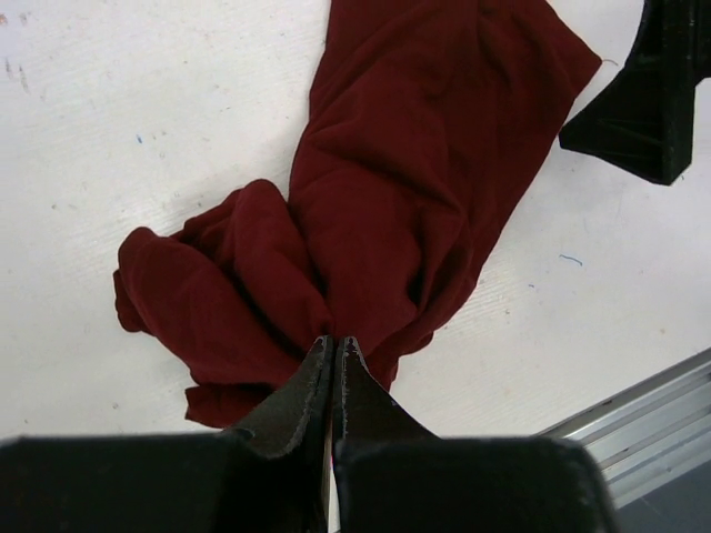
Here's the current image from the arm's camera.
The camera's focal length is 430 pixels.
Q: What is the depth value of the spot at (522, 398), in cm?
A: 38.2
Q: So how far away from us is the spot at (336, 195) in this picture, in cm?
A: 28.1
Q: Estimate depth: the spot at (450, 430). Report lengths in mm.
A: 372
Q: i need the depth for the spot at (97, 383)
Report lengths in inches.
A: 12.7
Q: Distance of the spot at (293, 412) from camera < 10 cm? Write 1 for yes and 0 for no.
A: 1
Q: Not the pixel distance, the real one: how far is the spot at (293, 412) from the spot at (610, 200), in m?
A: 0.394
